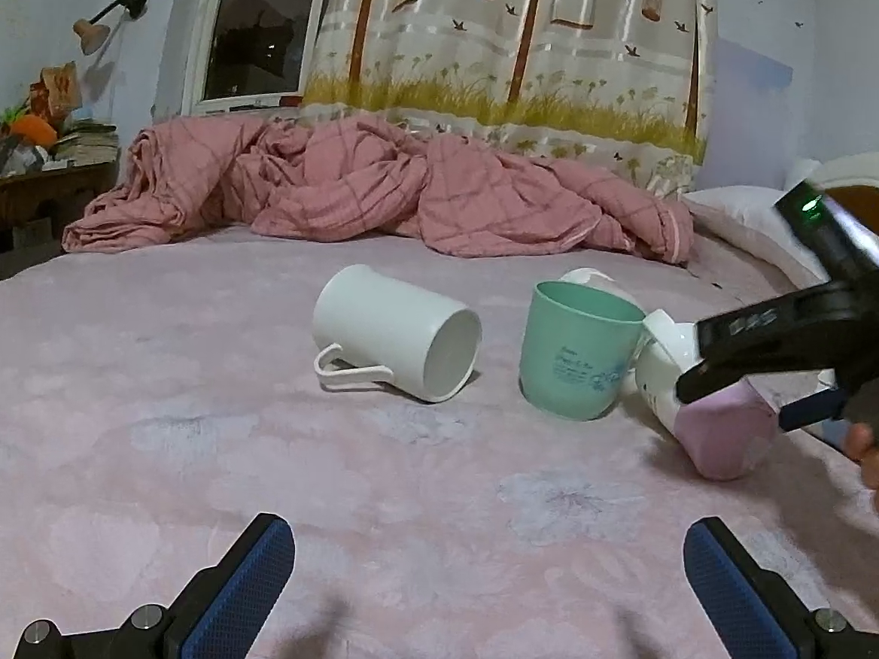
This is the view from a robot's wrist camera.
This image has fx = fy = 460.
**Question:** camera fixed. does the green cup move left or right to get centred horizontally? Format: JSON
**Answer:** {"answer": "left"}

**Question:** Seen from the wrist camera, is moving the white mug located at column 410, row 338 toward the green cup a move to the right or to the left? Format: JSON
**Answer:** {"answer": "right"}

